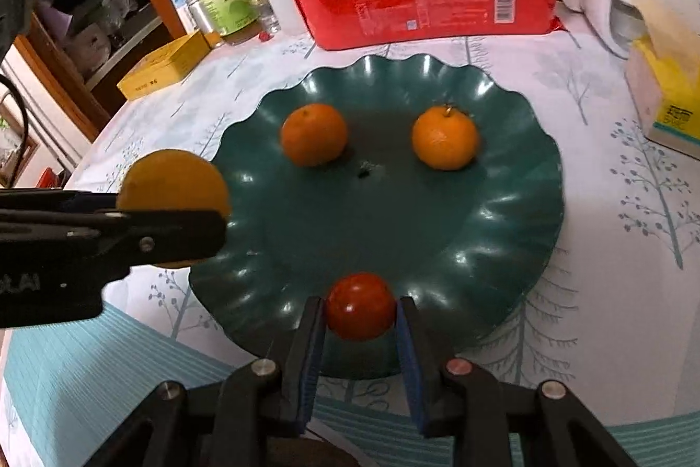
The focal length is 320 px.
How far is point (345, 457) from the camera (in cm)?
11.4
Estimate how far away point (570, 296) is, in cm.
13.9
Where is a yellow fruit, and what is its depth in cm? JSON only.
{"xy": [168, 180], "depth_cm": 10.6}
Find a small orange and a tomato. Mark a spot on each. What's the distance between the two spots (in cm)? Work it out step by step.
Small orange: at (312, 135), depth ≈ 19.8 cm
Tomato: at (359, 302), depth ≈ 11.3 cm
Difference in the image plane ≈ 9.0 cm
Depth difference = 19.8 − 11.3 = 8.5 cm
Total distance = √(difference in the image plane² + depth difference²) = √(9.0² + 8.5²) = 12.4 cm
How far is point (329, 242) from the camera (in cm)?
18.8
